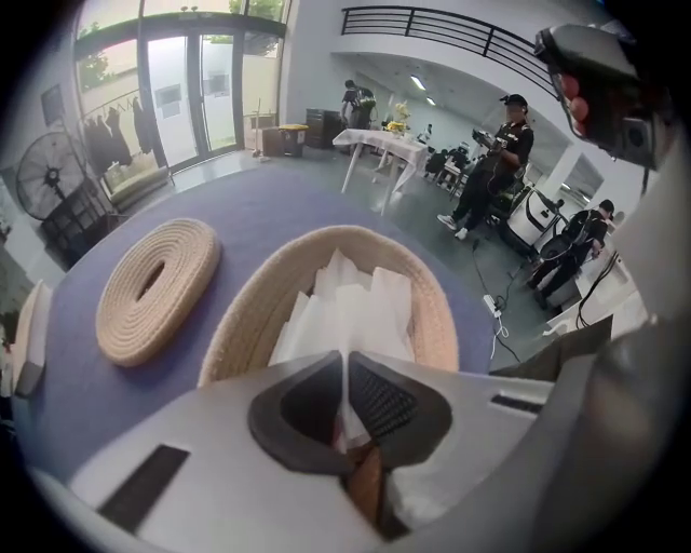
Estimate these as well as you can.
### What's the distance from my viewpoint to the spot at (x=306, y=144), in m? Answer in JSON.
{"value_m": 3.088}

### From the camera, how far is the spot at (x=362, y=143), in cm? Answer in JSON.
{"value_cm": 109.1}

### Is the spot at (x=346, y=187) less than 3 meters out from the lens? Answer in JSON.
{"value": true}

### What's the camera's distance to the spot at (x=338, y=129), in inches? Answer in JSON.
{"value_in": 120.8}

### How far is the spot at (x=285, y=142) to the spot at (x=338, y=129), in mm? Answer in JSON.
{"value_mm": 1587}

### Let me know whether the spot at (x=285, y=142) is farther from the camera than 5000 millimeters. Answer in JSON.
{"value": false}

